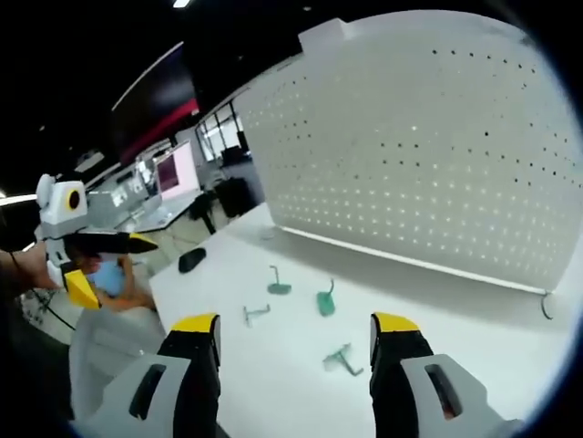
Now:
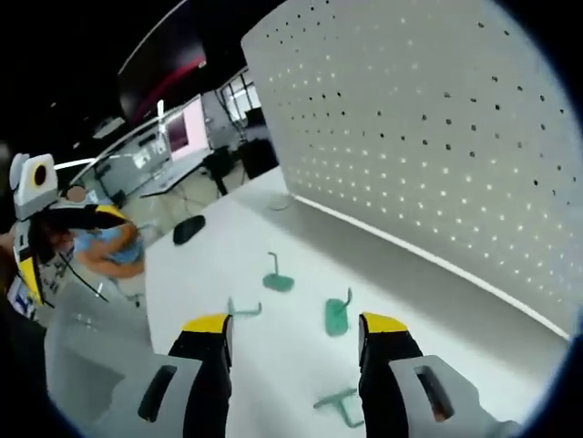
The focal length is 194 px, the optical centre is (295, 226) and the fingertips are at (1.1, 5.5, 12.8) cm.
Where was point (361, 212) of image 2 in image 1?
[344, 235]
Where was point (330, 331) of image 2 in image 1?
[324, 312]
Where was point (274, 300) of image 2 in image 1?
[278, 301]
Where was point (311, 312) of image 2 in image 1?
[309, 304]
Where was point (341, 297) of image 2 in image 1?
[327, 289]
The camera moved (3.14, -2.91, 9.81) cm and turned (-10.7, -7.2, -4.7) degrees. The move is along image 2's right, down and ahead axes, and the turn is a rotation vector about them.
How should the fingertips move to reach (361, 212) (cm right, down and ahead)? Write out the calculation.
Same point in image 1: (344, 235)
Lens distortion: too large to triangulate
Depth ≈ 28.6 cm
Right of the camera ≈ 10.2 cm
Down from the camera ≈ -2.1 cm
From the fingertips = (right, down, depth) − fingertips = (10.2, -2.1, 28.6) − (1.1, 5.5, 12.8) = (9.1, -7.6, 15.8) cm
Between the fingers? no
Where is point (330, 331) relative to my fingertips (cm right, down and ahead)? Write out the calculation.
Same point in image 1: (324, 312)
Lens distortion: significant, but it mostly cancels in the depth
Corrected for the turn = (324, 312) rotated by (10.7, 7.2, 4.7) degrees = (341, 276)
Parallax in y = 276 − 331 = -55 px
Pixels from centre = 276 − 226 = 50 px
Depth = (focal length × move down − pixels from centre × move ahead) ÷ parallax = (194 × (-2.91) − 50 × 9.81) ÷ (-55) = (-564.54 − 490.5) ÷ (-55) = -1055.04 ÷ (-55) = 19.2 cm
Right of the camera ≈ 4.0 cm
Down from the camera ≈ 11.8 cm
From the fingertips = (right, down, depth) − fingertips = (4.0, 11.8, 19.2) − (1.1, 5.5, 12.8) = (2.9, 6.3, 6.4) cm
Between the fingers? no
